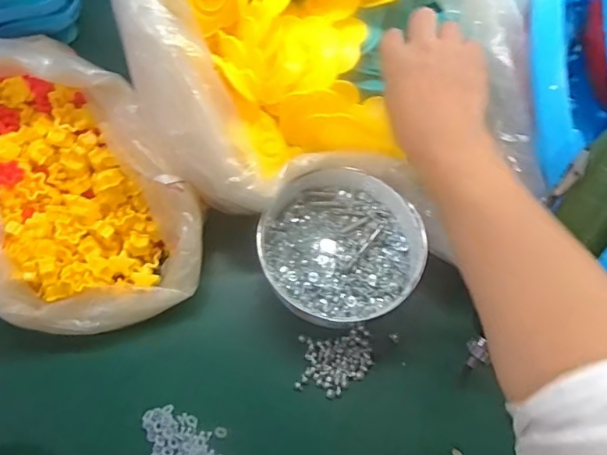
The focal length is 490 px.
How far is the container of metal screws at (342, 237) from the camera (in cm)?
45.6
